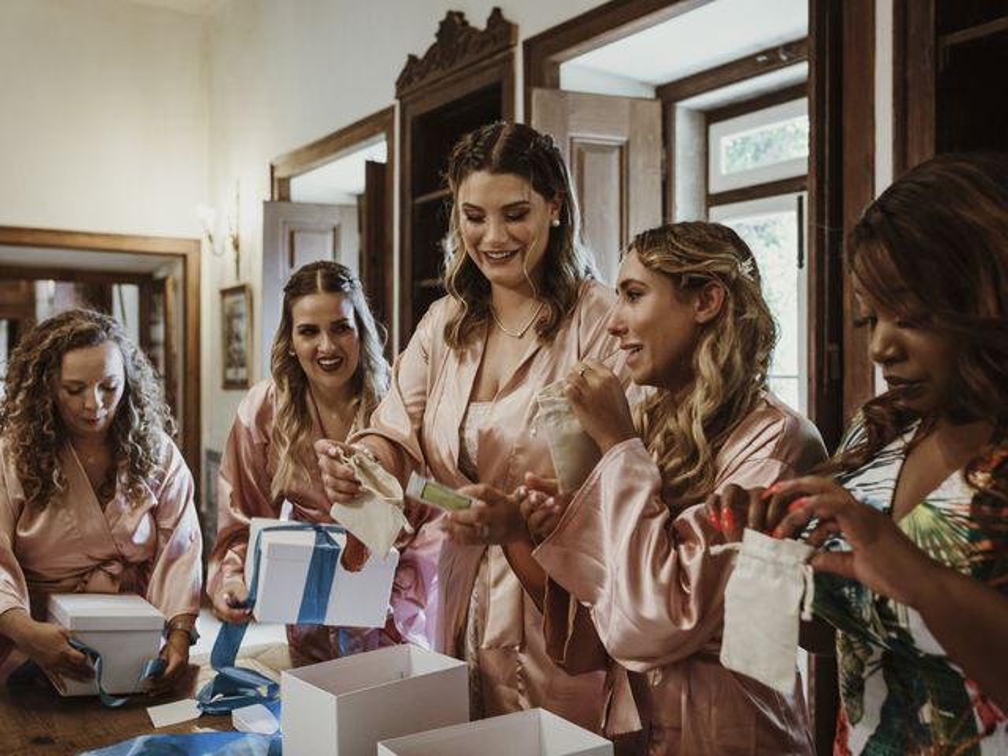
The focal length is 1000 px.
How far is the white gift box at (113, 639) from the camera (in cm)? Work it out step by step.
Edge pixels: (48, 619), (165, 619)
Real span ≈ 20.8 cm
Span in pixels = 165 - 48 = 117 px
Depth = focal length * real span / span in pixels = 1000 * 20.8 / 117 = 177.8 cm
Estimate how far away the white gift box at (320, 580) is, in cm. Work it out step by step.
Edge pixels: (245, 572), (396, 572)
Real span ≈ 26.2 cm
Span in pixels = 396 - 245 = 151 px
Depth = focal length * real span / span in pixels = 1000 * 26.2 / 151 = 173.5 cm
